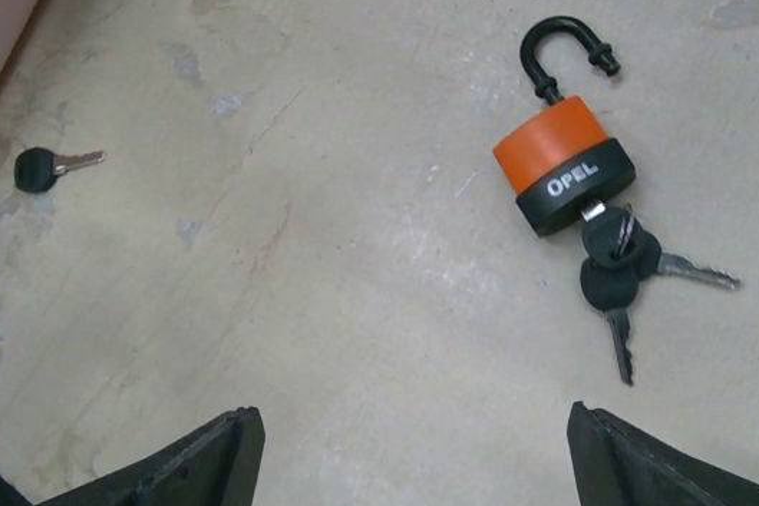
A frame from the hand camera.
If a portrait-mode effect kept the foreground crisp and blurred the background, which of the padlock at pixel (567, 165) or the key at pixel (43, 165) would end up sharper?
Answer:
the padlock
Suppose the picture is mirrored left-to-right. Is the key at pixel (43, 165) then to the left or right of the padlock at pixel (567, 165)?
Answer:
right
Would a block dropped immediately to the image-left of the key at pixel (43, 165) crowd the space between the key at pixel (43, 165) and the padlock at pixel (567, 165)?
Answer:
no
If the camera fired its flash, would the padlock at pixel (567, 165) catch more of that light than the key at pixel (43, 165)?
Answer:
yes
